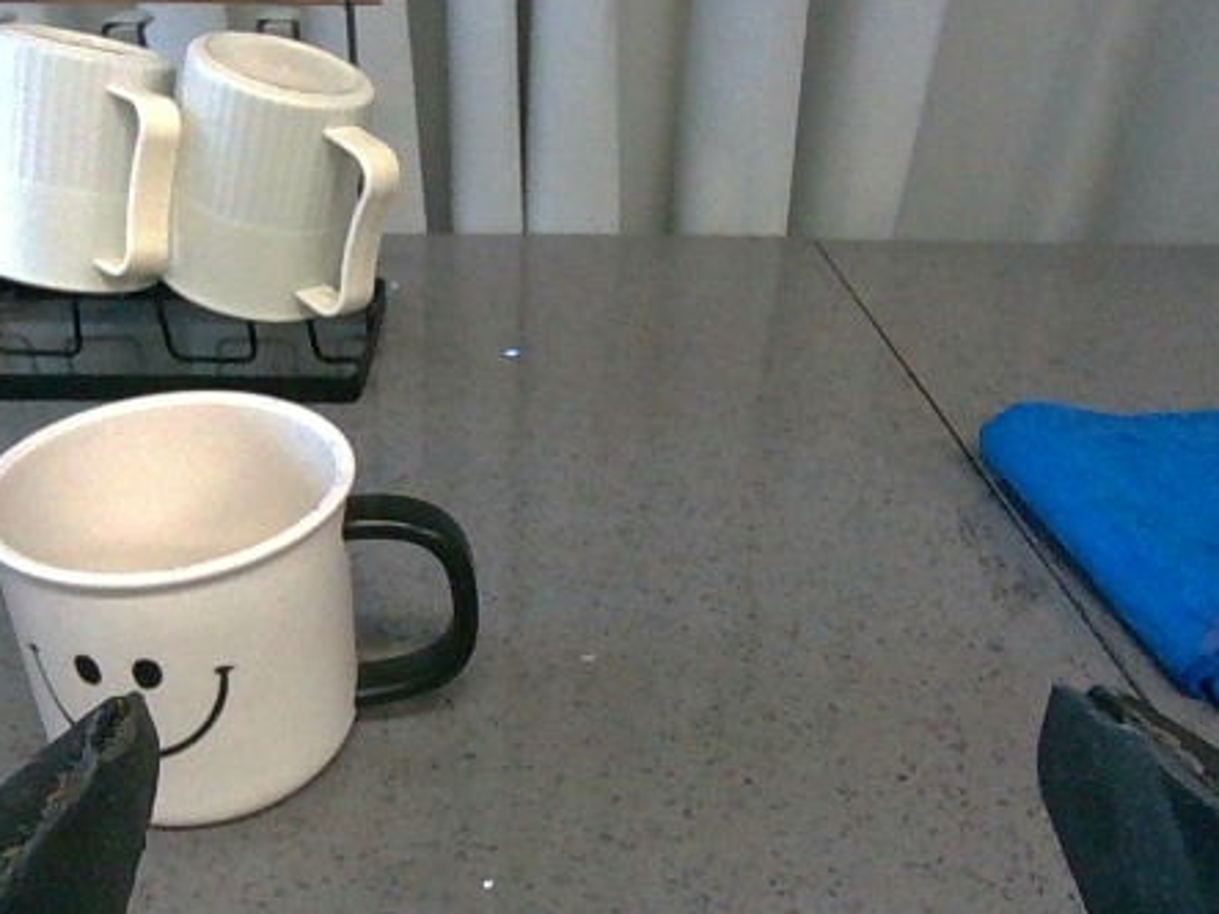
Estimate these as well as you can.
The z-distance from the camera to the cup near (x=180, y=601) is 24.6 centimeters.
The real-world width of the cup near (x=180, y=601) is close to 11.0 centimeters.
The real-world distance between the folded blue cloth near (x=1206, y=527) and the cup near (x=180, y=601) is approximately 34.8 centimeters.
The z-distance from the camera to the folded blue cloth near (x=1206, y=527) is 37.9 centimeters.
